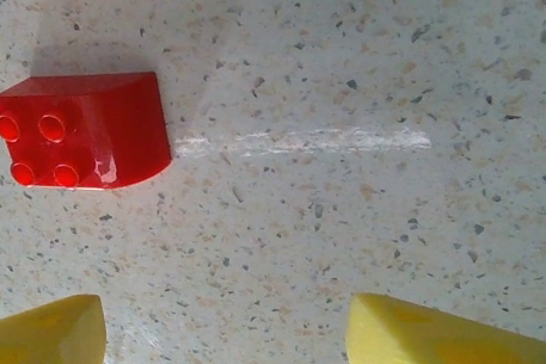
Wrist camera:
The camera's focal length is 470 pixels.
Say whether the red brick at pixel (85, 133) is left of the gripper. (Y/N) -> Y
Measure how far the red brick at pixel (85, 133) sits above or below the gripper's centerline in the wrist view. -> Estimate: 0.6 in up.
What's the approach-axis offset to the red brick at pixel (85, 133) from the fingertips? -> 2.2 in in the pointing direction.
